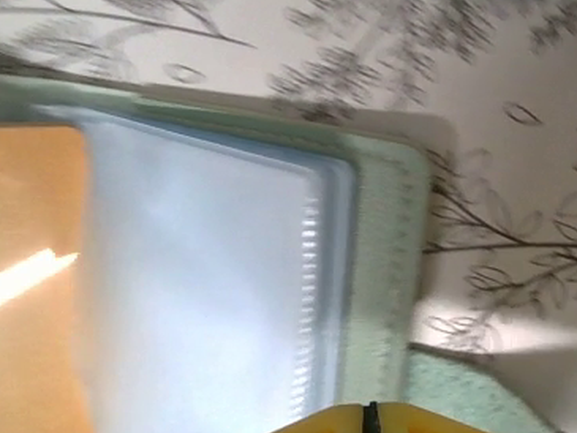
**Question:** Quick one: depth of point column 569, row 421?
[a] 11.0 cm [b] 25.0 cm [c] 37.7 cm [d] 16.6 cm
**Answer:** a

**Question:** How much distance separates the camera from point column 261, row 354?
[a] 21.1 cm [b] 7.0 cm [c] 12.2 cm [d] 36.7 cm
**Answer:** c

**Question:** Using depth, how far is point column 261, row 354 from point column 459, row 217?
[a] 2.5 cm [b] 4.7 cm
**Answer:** b

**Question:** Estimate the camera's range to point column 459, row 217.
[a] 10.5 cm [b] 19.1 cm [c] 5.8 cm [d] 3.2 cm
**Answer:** a

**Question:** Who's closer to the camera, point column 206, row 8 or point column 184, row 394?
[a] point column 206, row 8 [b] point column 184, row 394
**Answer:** a

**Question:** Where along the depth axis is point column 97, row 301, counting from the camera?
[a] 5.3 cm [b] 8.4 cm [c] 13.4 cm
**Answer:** c

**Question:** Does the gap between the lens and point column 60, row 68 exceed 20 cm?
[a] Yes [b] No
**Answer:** b

